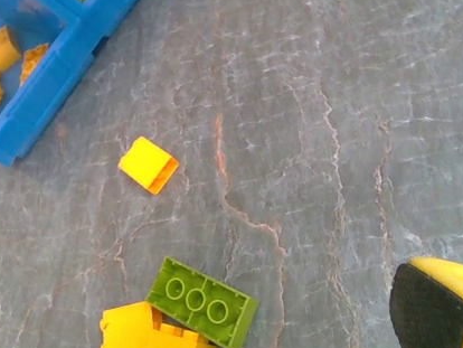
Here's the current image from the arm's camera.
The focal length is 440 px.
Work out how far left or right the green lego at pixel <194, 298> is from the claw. right 9 millimeters
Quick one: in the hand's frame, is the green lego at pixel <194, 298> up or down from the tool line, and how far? down 152 millimeters
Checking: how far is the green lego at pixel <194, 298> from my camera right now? 275 millimeters
